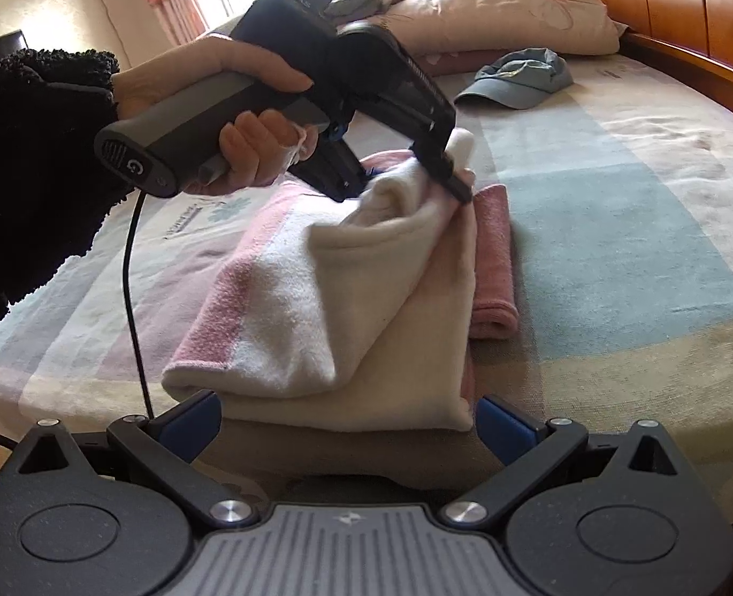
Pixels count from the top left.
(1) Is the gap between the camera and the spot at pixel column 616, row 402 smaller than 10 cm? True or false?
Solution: false
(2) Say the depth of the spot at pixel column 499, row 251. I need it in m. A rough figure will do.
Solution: 0.28 m
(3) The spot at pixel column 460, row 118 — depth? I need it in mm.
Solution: 576 mm
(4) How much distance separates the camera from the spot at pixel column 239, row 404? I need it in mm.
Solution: 207 mm
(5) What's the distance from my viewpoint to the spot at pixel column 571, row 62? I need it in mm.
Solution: 726 mm
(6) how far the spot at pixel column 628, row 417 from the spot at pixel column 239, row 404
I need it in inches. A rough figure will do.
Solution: 8 in
